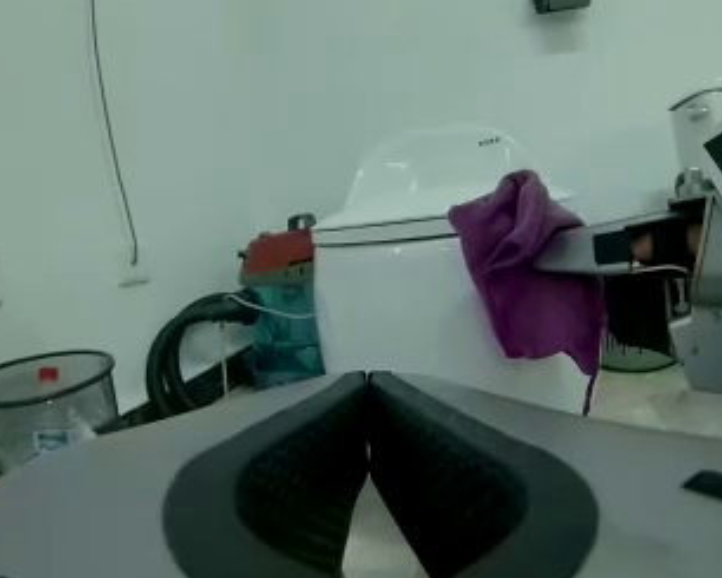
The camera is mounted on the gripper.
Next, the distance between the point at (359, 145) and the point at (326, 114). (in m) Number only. 0.169
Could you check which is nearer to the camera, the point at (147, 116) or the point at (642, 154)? point at (147, 116)
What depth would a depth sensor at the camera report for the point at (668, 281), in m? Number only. 0.176
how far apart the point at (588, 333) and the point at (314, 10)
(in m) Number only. 1.366
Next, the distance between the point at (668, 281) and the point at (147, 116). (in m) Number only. 1.005
